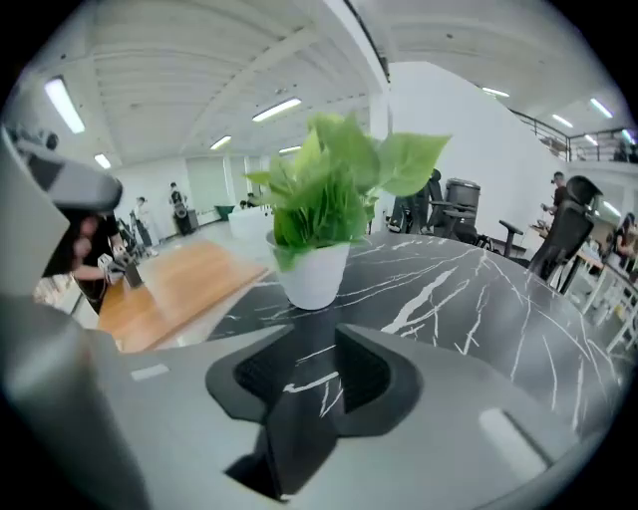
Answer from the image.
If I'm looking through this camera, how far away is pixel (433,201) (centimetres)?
130.5 centimetres
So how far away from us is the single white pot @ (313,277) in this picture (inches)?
6.6 inches
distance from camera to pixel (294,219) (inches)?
5.5 inches
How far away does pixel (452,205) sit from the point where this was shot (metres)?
1.208 metres
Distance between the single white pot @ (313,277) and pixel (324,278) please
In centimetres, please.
1.4 centimetres
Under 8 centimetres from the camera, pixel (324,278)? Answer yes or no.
no
